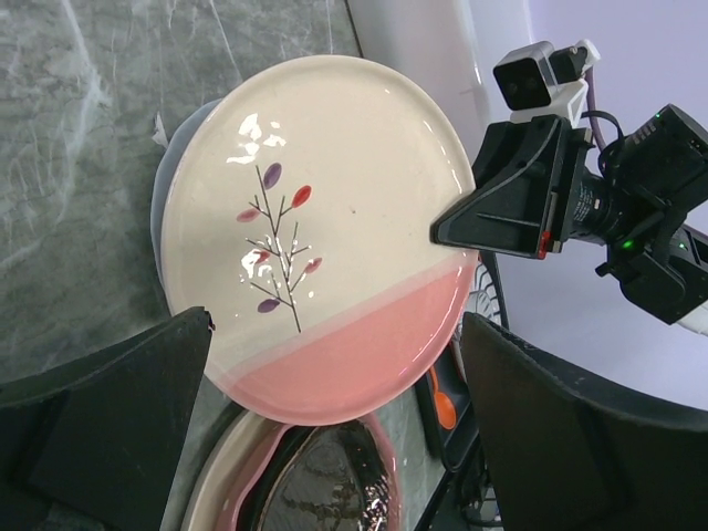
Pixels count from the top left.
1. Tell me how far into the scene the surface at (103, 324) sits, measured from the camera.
219 mm
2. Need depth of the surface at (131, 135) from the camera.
243 mm
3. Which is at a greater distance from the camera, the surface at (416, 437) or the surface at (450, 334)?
the surface at (416, 437)
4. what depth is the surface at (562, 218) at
302 mm
